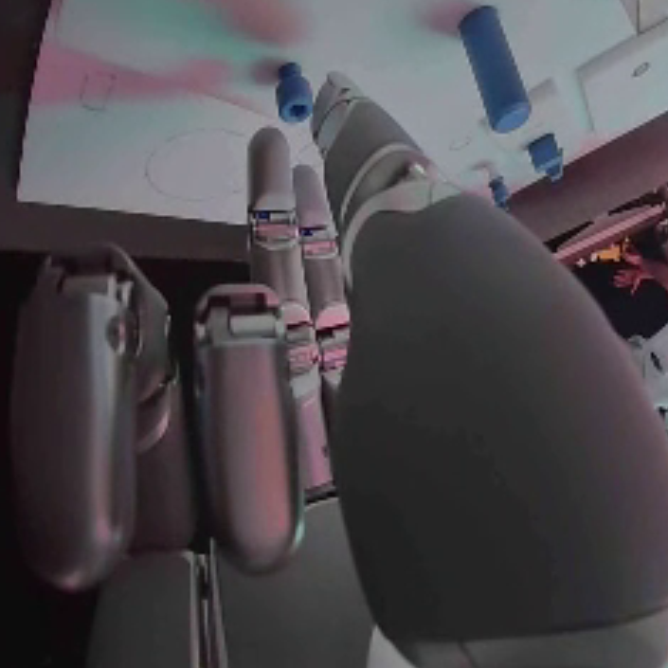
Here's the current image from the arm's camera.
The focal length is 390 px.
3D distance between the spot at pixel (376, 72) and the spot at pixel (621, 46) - 5.7 in.
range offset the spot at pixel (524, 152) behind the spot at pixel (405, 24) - 4.8 in.
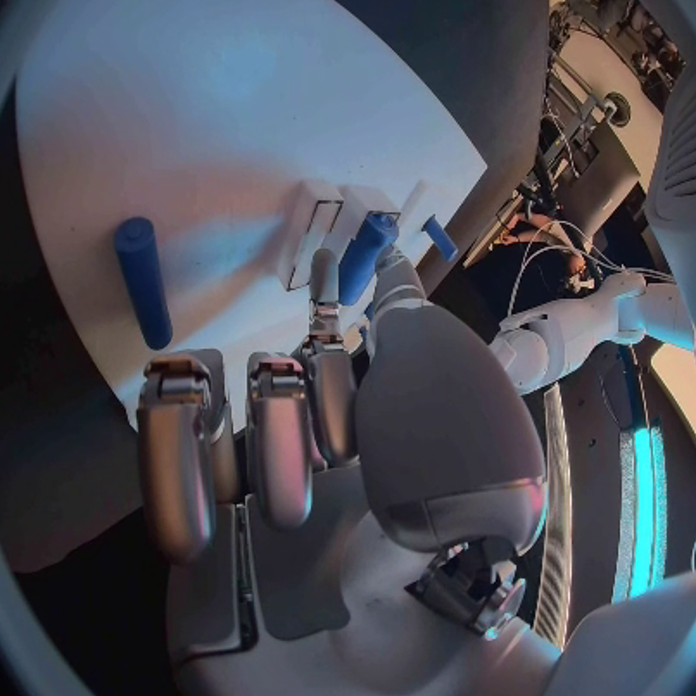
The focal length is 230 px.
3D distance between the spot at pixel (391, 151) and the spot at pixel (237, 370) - 7.1 in.
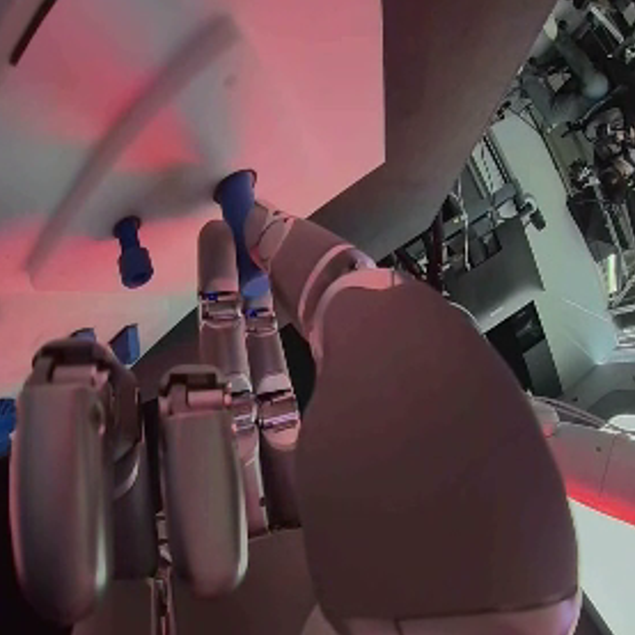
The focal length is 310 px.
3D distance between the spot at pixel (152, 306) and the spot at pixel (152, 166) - 4.5 in.
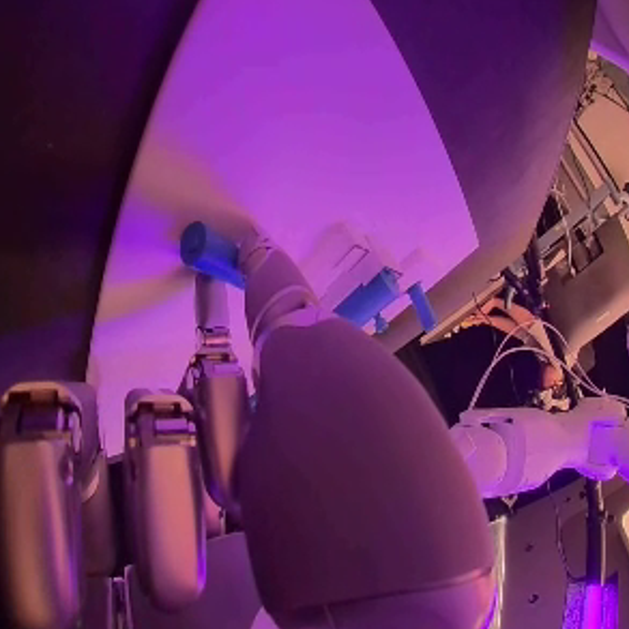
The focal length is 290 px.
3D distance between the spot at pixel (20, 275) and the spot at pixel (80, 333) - 1.8 in.
